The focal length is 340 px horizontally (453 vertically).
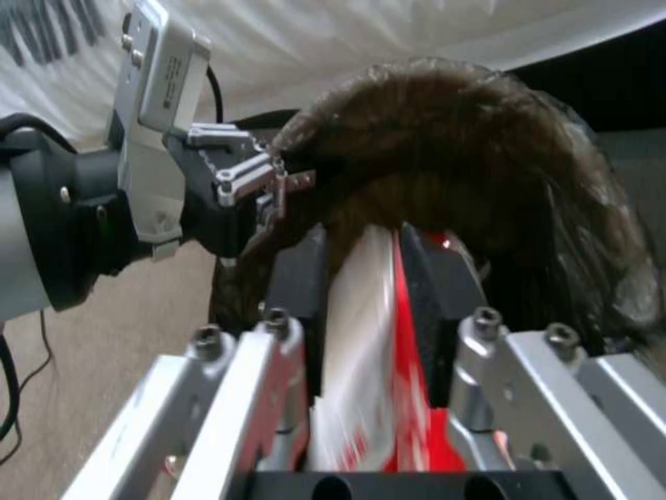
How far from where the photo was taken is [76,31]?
1.857ft

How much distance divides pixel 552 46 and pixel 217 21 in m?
0.446

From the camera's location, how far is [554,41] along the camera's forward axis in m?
0.366

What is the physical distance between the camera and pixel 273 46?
496 millimetres

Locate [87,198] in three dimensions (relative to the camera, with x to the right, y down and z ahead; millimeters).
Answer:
(-162, -26, 222)

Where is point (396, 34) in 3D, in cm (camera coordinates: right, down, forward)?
(7.9, -20.6, 42.7)

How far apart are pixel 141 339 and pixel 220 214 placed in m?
0.671

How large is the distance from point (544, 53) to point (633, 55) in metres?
0.099

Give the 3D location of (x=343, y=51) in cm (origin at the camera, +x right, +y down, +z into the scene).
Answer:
(1.4, -20.7, 46.8)

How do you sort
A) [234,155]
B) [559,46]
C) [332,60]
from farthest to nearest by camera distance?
[332,60] > [559,46] > [234,155]

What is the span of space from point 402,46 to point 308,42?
134 mm

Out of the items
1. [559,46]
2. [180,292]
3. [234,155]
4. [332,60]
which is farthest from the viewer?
[180,292]

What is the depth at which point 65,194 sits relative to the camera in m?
0.210

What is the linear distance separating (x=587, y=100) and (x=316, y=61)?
359mm

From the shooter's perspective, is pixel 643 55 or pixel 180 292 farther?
pixel 180 292

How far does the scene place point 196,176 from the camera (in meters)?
0.237

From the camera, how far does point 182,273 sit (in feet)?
2.762

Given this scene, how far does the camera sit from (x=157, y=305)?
2.666 feet

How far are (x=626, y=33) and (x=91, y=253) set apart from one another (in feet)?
1.642

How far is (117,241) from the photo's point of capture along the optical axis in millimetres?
235

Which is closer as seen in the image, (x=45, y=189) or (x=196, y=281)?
(x=45, y=189)

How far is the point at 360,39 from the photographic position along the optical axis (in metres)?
0.450

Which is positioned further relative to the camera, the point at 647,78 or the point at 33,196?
the point at 647,78
